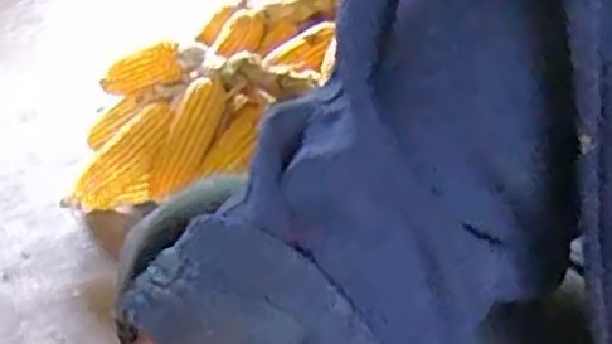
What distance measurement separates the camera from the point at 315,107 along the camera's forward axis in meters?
0.321

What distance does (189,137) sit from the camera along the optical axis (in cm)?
103.9

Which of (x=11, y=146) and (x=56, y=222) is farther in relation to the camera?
(x=11, y=146)

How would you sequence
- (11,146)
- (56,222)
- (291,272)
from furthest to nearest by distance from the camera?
1. (11,146)
2. (56,222)
3. (291,272)

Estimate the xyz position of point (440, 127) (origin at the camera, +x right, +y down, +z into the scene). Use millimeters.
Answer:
(39, -13, 269)

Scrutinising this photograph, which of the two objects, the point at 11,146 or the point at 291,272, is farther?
the point at 11,146

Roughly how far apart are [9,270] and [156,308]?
81.0 cm

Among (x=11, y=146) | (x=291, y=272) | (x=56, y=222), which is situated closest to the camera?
(x=291, y=272)

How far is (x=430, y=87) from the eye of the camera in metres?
0.269

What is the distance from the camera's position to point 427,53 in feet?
0.886

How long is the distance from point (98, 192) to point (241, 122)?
19.4cm

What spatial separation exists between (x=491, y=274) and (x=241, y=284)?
7.8cm

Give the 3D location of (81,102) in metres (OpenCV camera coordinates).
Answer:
(-0.384, -0.119, 1.427)

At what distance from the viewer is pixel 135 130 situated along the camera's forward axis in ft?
3.441

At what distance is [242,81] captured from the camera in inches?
40.87

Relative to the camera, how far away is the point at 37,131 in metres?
1.309

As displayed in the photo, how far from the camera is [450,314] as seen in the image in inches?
11.21

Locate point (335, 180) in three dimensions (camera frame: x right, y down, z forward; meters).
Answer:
(0.009, 0.003, 0.278)

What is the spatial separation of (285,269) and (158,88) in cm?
86.1

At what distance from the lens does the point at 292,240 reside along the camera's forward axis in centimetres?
27.8

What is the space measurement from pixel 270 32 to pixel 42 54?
24.45 inches

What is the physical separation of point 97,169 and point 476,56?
0.820 meters
